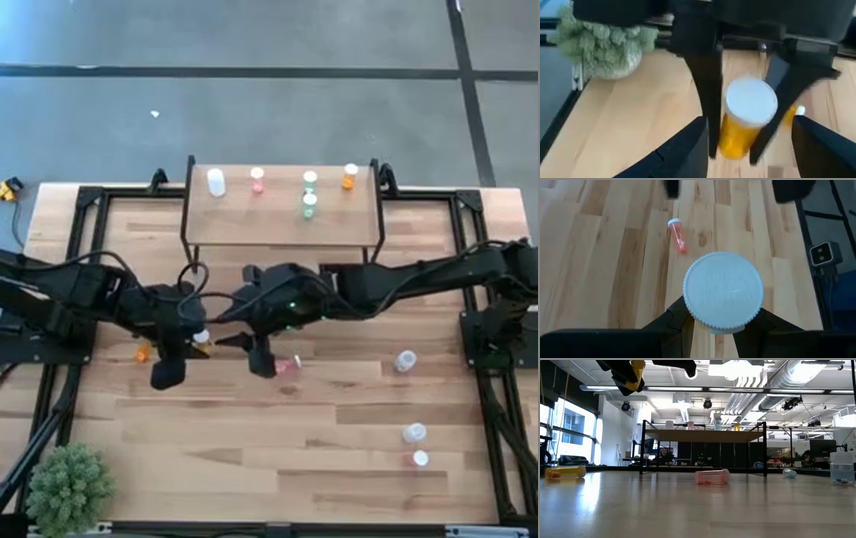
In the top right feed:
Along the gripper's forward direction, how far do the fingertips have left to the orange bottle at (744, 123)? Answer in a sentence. The axial distance from the jaws to the orange bottle at (744, 123) is 1.6 centimetres.
